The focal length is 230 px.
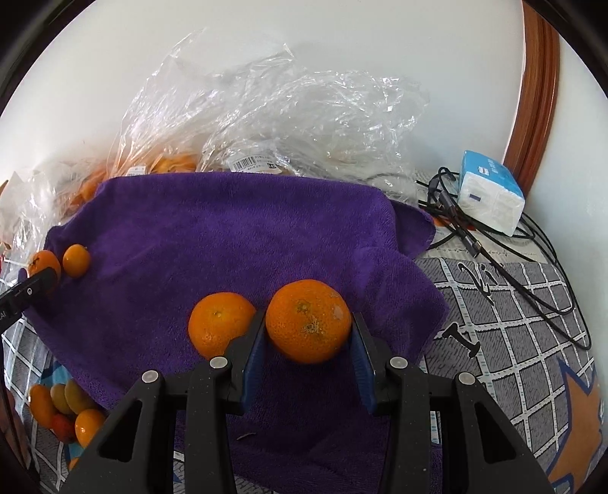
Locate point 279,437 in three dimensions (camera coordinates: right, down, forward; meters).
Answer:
(-0.014, 0.089, 0.092)

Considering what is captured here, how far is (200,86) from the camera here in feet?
0.738

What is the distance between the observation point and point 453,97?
253 mm

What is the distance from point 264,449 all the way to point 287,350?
57 millimetres

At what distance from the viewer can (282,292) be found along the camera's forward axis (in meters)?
0.109

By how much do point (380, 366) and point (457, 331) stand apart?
96 mm

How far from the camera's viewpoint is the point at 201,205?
217 mm

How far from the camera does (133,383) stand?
10.0 centimetres

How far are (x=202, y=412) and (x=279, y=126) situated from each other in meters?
0.277

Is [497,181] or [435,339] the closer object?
[435,339]

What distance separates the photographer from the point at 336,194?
19.4 cm

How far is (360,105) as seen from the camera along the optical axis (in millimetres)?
210

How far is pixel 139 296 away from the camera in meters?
0.144

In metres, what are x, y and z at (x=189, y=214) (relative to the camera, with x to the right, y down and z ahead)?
(-0.120, -0.045, 0.213)

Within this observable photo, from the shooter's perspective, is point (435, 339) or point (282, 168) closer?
point (435, 339)

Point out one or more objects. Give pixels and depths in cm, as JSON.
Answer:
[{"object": "orange", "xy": [308, 319], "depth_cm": 9.7}, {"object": "tissue pack", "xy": [490, 198], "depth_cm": 20.8}]

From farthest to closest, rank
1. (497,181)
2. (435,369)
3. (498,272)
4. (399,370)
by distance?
1. (497,181)
2. (498,272)
3. (435,369)
4. (399,370)

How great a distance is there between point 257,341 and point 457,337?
12.8cm
